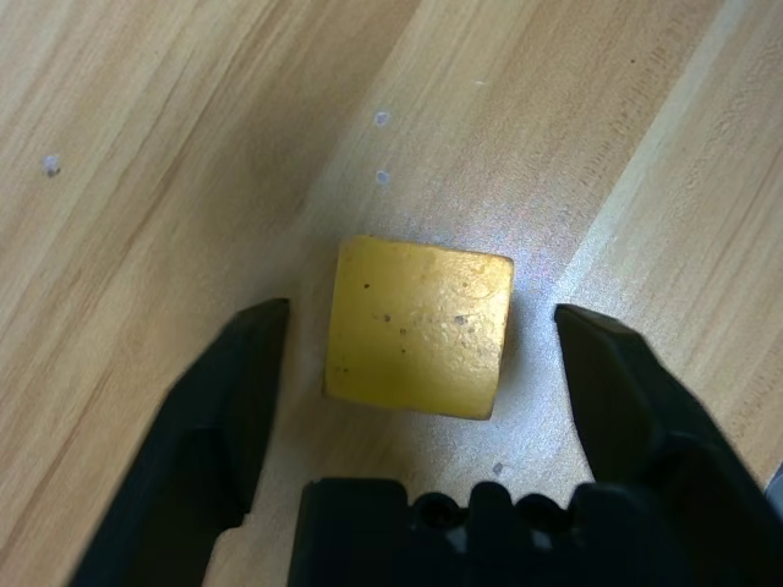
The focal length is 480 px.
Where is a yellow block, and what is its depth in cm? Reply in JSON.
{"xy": [417, 329], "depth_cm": 10.4}
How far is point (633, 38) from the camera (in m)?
0.14
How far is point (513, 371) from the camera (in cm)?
13.8
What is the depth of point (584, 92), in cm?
13.8
